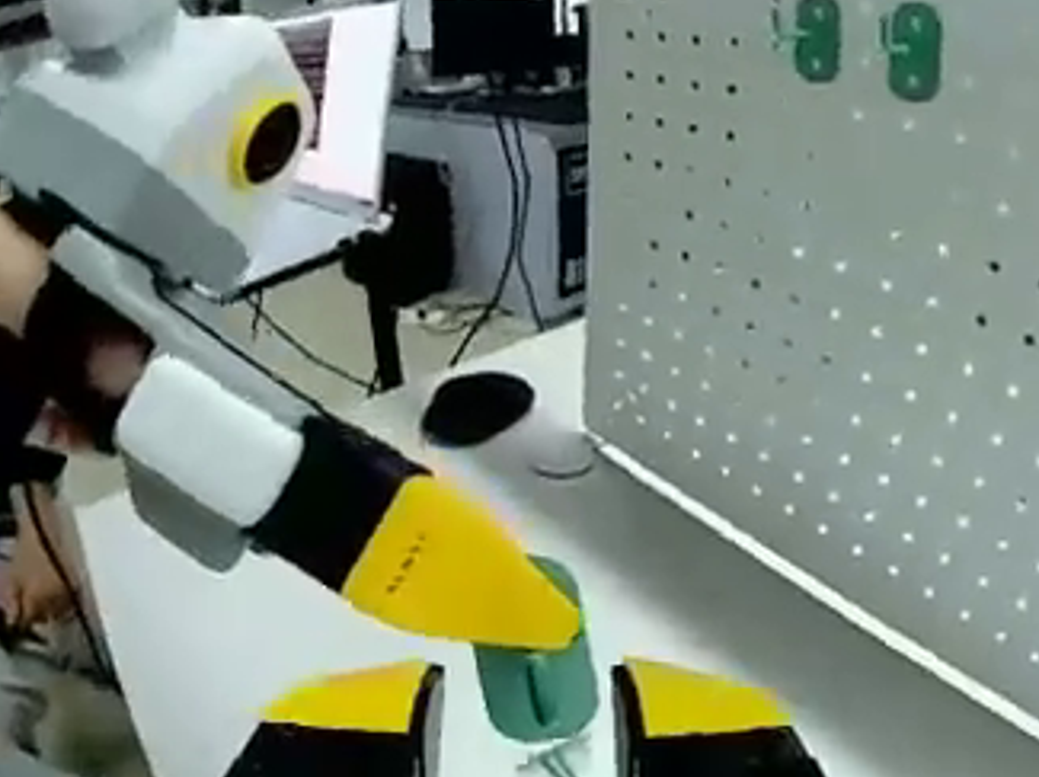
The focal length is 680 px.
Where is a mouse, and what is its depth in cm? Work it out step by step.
Location: (471, 407)
Opposite edges: (426, 409), (529, 409)
Apparent span = 529 - 426 = 103 px
True span ≈ 8.6 cm
Depth = focal length * true span / apparent span = 680 * 8.6 / 103 = 56.8 cm
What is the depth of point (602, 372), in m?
0.497
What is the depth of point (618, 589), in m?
0.395
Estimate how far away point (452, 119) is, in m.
2.530
